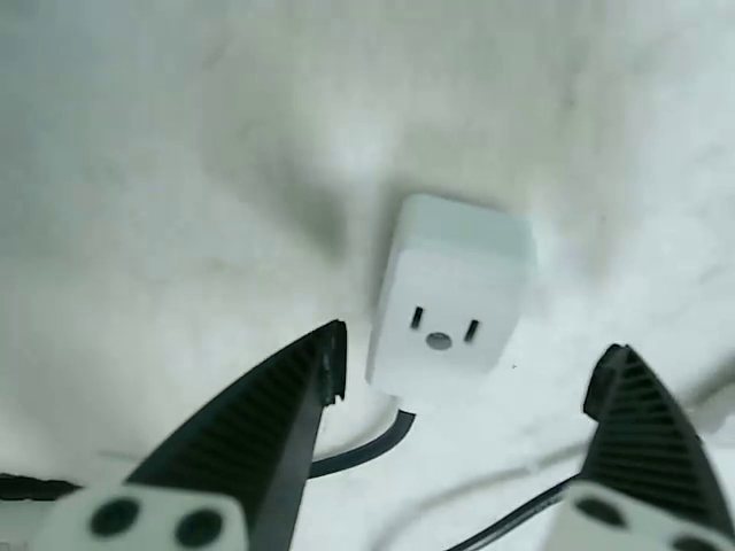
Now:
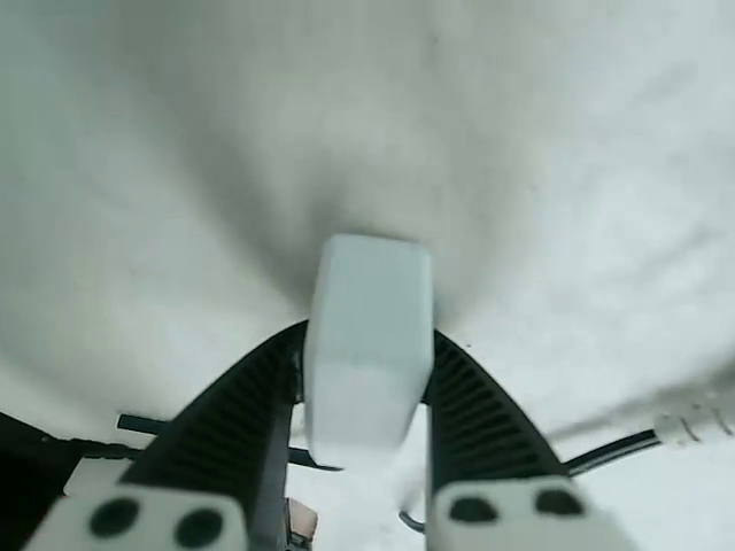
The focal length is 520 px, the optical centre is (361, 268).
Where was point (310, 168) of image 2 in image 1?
[429, 174]
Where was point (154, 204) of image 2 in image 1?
[270, 194]
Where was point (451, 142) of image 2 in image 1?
[547, 166]
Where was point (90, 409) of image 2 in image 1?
[53, 431]
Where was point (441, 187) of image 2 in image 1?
[527, 201]
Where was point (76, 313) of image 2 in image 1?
[112, 305]
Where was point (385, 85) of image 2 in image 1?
[513, 116]
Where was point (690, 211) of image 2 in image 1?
[693, 236]
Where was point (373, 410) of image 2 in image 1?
[444, 387]
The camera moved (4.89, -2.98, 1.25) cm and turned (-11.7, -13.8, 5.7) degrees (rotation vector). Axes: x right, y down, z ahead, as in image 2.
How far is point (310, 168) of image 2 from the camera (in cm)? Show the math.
In image 1: (429, 174)
Lens distortion: small
Corrected for the turn = (429, 174) rotated by (11.7, 13.8, -5.7) degrees = (555, 34)
Parallax in x = 555 - 310 = 245 px
Pixels from centre = 555 - 361 = 194 px
Depth = (focal length * move right - pixels from centre * move ahead) / parallax = (520 * 4.89 - 194 * 1.25) / 245 = (2542.8 - 242.5) / 245 = 2300.3 / 245 = 9.4 cm
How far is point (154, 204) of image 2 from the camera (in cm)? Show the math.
In image 1: (270, 194)
Lens distortion: small
Corrected for the turn = (270, 194) rotated by (11.7, 13.8, -5.7) degrees = (382, 86)
Parallax in x = 382 - 154 = 228 px
Pixels from centre = 382 - 361 = 21 px
Depth = (focal length * move right - pixels from centre * move ahead) / parallax = (520 * 4.89 - 21 * 1.25) / 228 = (2542.8 - 26.25) / 228 = 2516.55 / 228 = 11.0 cm
